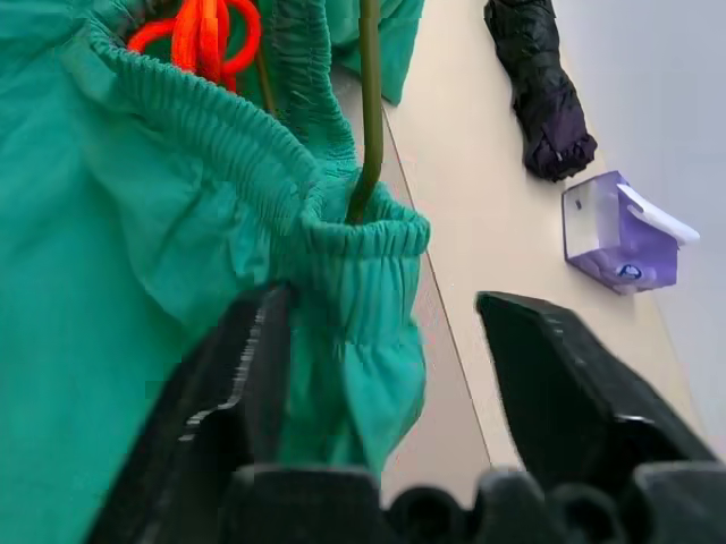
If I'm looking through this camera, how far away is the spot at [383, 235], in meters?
Its depth is about 0.093 meters.
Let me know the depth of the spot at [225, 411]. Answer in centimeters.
Depth: 6.0 centimeters.
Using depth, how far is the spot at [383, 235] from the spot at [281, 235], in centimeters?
Somewhere around 3.1 centimeters.
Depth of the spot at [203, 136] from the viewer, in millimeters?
Its depth is about 119 millimeters.
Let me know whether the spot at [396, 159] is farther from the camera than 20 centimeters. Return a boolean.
True
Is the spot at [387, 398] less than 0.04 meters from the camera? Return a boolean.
False
